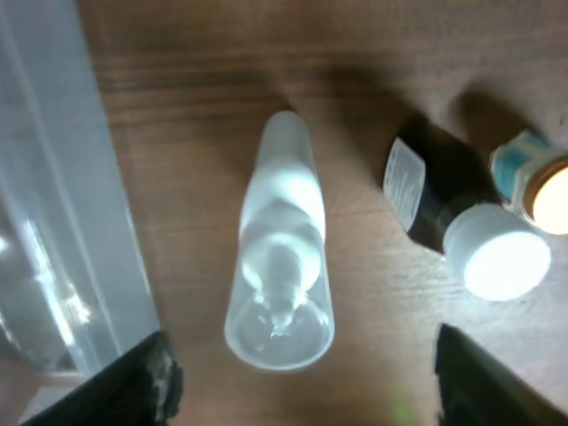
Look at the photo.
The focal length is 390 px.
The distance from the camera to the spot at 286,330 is 11 centimeters.
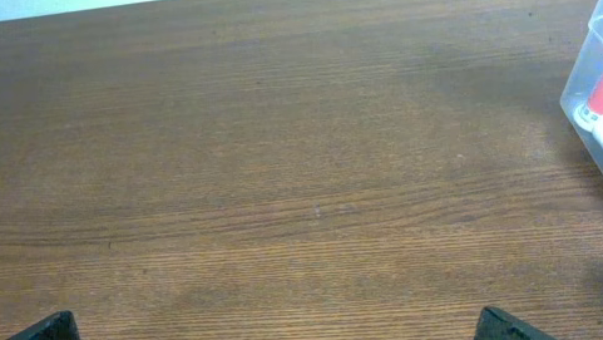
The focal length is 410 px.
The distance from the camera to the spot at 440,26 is 45 centimeters.
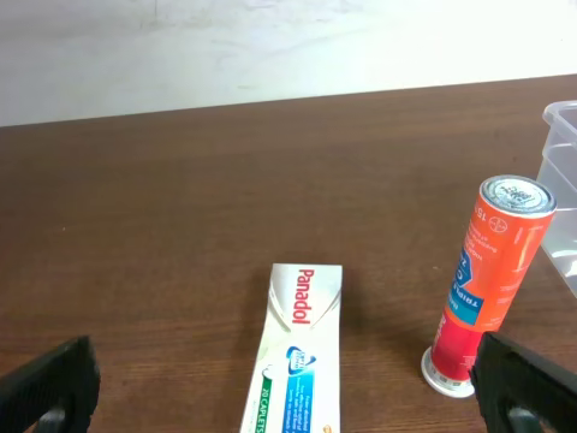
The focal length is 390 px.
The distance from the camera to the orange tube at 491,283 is 17 centimeters.
